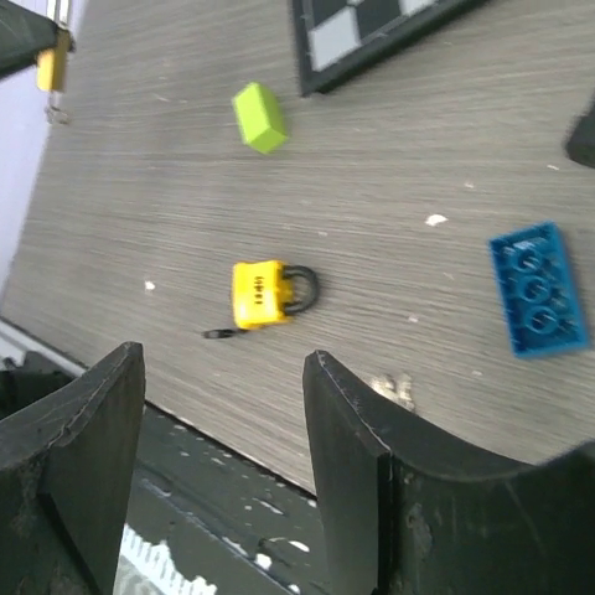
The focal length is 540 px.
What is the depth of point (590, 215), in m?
0.27
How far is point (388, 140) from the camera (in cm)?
36.4
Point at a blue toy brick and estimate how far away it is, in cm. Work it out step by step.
Position in the image: (531, 263)
Opposite edges: (522, 229), (553, 354)
Span in pixels = √((553 − 522)² + (354 − 229)²) = 129 px
Real span ≈ 6.6 cm
Depth = focal length × real span / span in pixels = 540 × 6.6 / 129 = 27.6 cm
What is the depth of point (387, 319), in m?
0.34
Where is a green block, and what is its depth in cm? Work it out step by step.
Position in the image: (262, 124)
Opposite edges: (248, 85), (270, 151)
Span in pixels = √((270 − 248)² + (151 − 85)²) = 70 px
Real span ≈ 5.7 cm
Depth = focal length × real span / span in pixels = 540 × 5.7 / 70 = 44.0 cm
